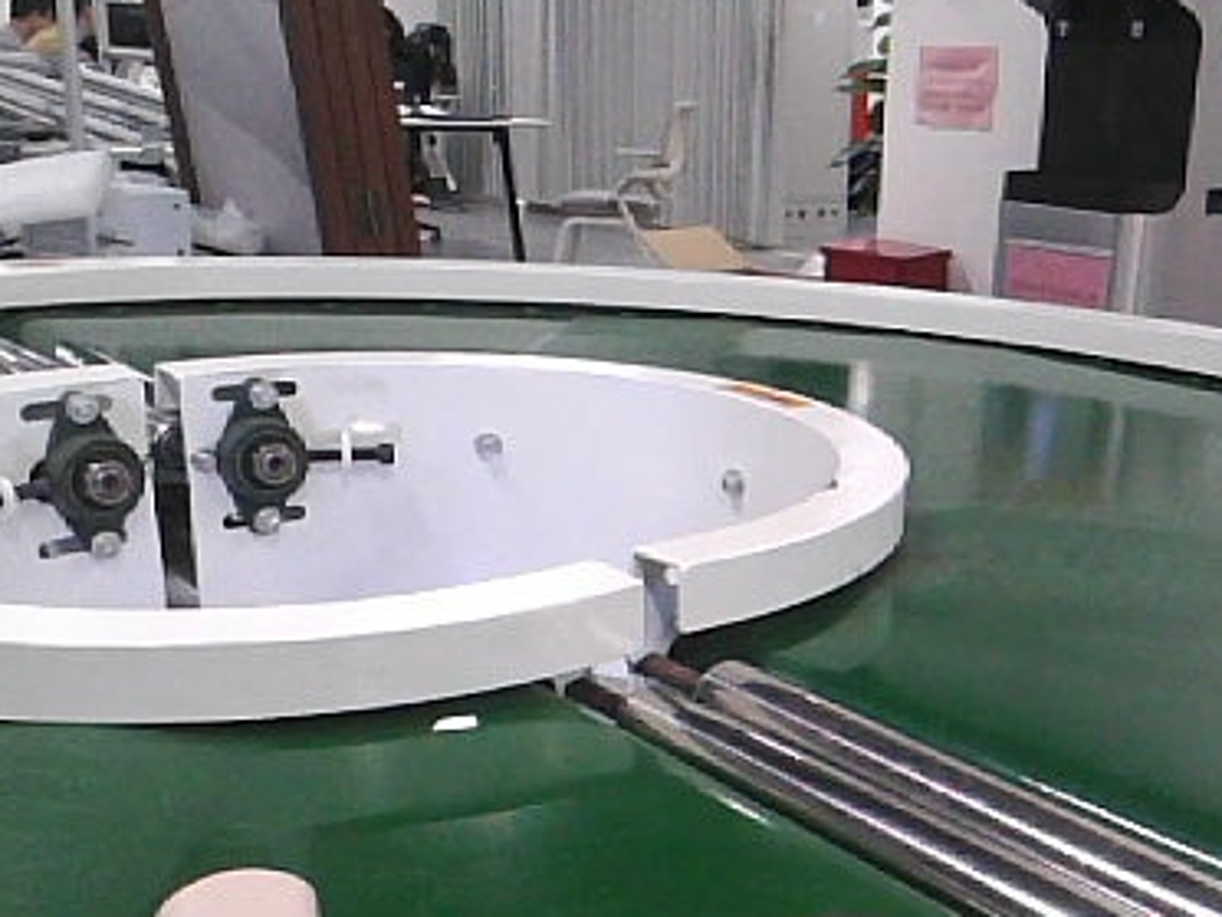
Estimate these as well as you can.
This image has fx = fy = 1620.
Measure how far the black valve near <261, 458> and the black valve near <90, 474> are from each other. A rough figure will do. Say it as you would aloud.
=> One hundred seventeen millimetres
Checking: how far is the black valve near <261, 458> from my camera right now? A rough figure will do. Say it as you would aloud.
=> One thousand one hundred two millimetres
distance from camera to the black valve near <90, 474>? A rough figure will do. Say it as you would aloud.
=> One thousand nineteen millimetres
